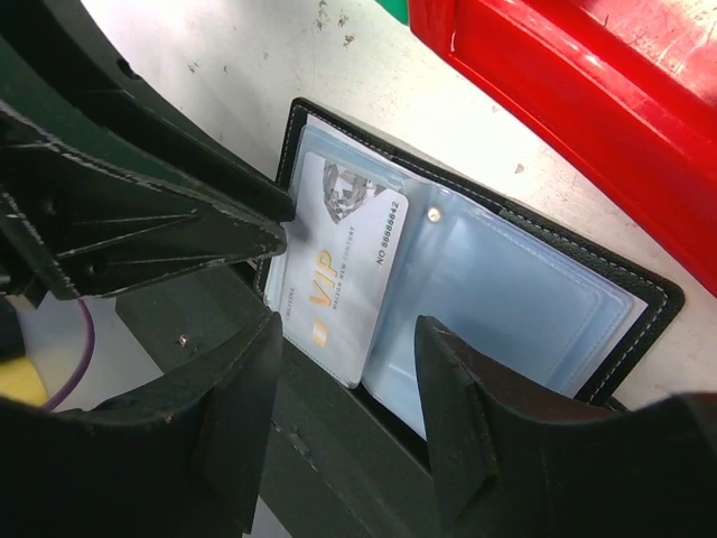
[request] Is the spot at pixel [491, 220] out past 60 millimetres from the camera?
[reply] yes
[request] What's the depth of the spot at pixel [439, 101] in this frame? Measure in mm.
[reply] 152 millimetres
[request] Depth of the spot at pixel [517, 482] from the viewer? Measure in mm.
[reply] 59 millimetres
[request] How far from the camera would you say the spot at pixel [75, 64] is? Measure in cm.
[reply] 14.5 centimetres
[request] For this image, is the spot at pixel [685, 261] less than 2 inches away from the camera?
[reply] no
